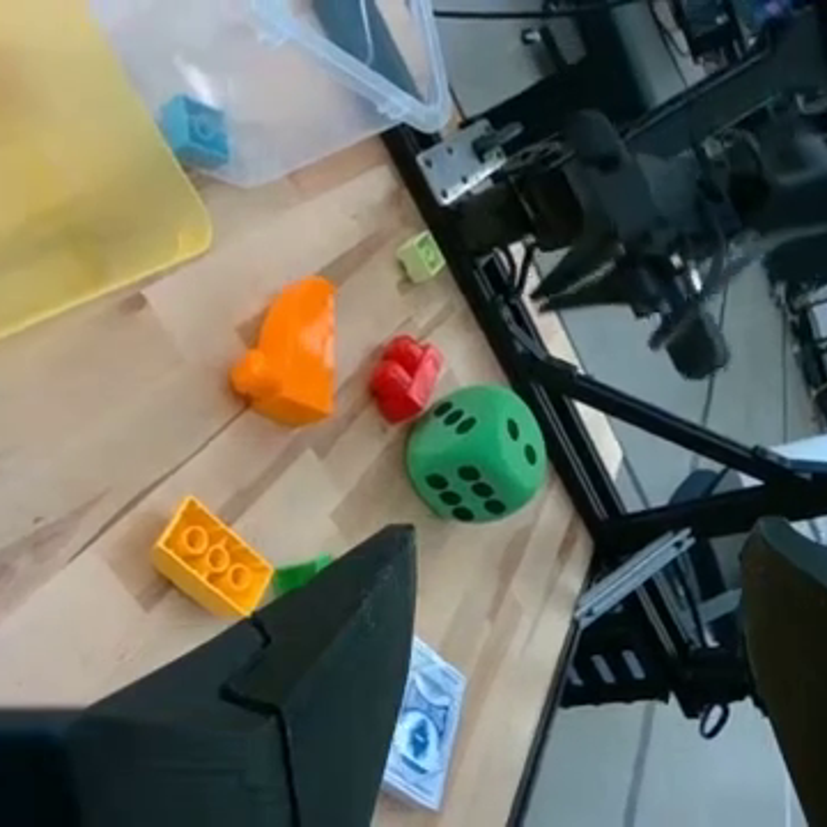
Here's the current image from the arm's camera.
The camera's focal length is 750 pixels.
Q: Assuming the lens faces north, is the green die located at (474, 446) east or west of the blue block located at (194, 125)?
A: East.
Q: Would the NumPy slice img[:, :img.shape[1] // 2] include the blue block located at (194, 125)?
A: Yes.
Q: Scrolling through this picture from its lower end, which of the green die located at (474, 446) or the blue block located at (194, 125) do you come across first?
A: The green die.
